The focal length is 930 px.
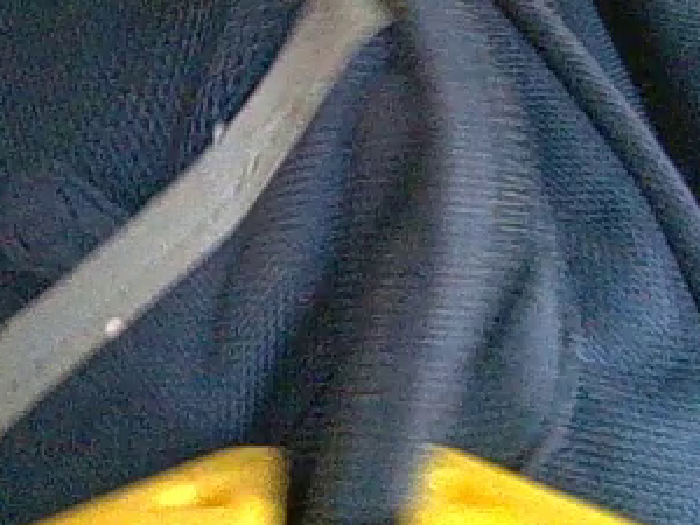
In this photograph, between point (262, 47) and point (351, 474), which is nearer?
point (351, 474)

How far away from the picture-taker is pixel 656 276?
0.356 feet

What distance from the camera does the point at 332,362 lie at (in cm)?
9.0

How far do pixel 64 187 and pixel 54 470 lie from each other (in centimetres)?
3.2

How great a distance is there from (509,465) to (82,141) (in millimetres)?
61

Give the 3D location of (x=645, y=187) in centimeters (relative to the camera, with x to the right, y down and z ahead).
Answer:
(3.5, -0.9, 11.0)

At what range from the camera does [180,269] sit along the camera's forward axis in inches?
3.91

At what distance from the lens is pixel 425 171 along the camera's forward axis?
0.091 meters

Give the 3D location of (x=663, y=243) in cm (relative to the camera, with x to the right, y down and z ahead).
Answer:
(3.7, -0.2, 11.0)

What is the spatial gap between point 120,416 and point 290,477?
0.075 ft

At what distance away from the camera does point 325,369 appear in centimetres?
9.2

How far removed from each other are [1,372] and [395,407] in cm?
4.8

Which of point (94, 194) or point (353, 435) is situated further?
point (94, 194)

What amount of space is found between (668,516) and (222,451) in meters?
0.049

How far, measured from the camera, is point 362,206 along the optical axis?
0.095 meters

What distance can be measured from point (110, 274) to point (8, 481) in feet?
0.082

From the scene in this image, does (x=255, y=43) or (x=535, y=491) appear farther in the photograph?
(x=255, y=43)

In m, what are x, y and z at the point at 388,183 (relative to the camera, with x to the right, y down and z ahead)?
(0.004, -0.008, 0.094)

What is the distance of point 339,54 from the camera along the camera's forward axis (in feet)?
0.330

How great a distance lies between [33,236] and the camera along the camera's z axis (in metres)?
0.107

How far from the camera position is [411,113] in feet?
0.311
